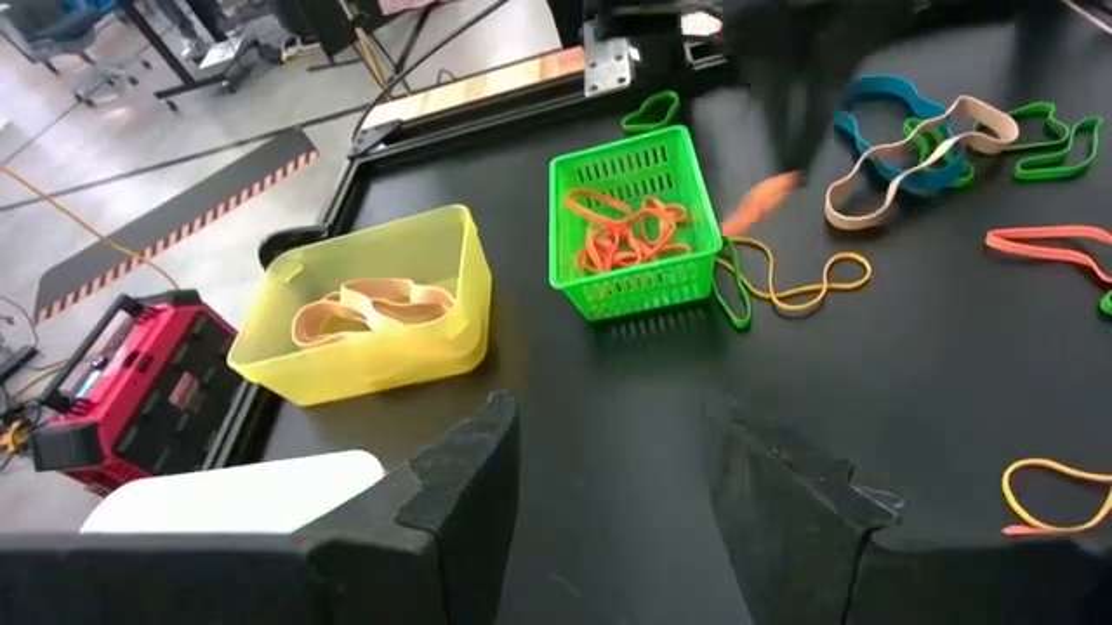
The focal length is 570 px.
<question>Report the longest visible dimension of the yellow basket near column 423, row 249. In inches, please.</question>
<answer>8.0in</answer>
